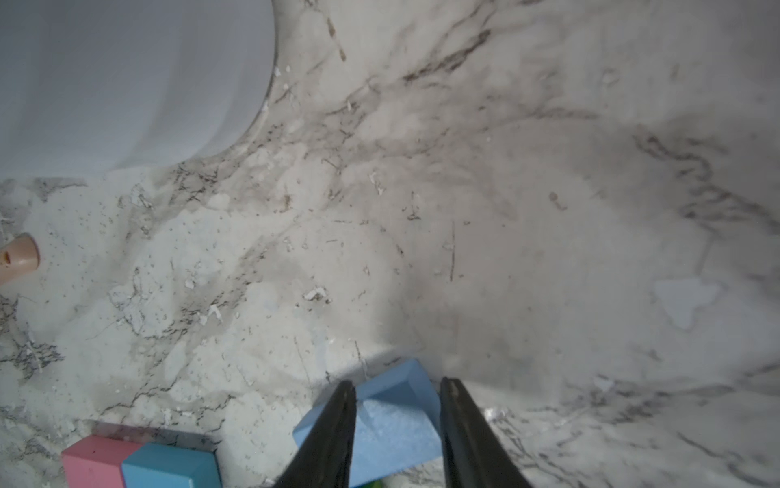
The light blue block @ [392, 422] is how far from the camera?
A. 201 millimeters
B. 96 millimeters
B
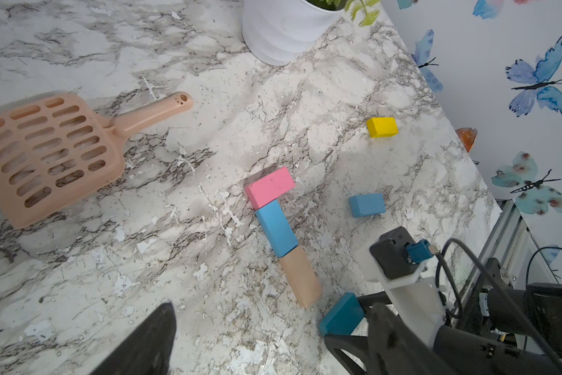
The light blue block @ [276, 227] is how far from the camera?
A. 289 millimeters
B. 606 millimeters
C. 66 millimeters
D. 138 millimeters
A
